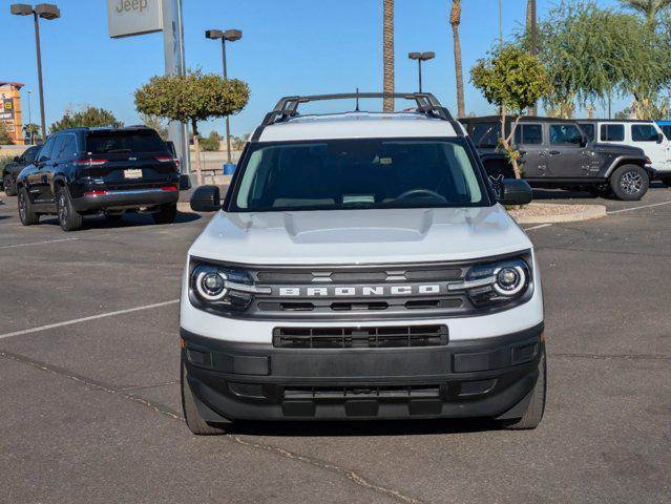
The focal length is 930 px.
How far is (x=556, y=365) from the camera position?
623 cm

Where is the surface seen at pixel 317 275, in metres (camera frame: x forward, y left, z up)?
(4.14, 0.08, -0.11)

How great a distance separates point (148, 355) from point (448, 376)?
3.34 m

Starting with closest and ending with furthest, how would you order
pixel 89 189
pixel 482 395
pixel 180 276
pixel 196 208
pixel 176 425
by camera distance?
pixel 482 395
pixel 176 425
pixel 196 208
pixel 180 276
pixel 89 189

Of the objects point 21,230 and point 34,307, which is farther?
point 21,230

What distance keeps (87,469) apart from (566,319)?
15.2 ft

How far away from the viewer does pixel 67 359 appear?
6820 millimetres

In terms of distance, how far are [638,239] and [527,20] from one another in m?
28.7

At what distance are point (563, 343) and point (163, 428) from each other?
3.23 meters

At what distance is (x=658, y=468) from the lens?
4258mm

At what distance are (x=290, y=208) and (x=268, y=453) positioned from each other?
147 centimetres

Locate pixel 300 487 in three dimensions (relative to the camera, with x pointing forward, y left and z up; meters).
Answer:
(4.14, 0.15, -1.05)

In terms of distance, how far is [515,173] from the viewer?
1906 centimetres

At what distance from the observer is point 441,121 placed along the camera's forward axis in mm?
5969

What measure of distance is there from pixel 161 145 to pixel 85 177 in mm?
1540

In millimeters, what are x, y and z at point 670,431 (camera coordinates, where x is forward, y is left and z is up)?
(4809, -1733, -926)

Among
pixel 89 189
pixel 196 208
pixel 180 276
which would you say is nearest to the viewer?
pixel 196 208

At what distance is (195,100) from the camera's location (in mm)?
28625

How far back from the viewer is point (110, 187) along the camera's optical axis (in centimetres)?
1639

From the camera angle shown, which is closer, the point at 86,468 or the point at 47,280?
the point at 86,468

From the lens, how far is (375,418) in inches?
167

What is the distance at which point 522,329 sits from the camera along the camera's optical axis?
421 centimetres
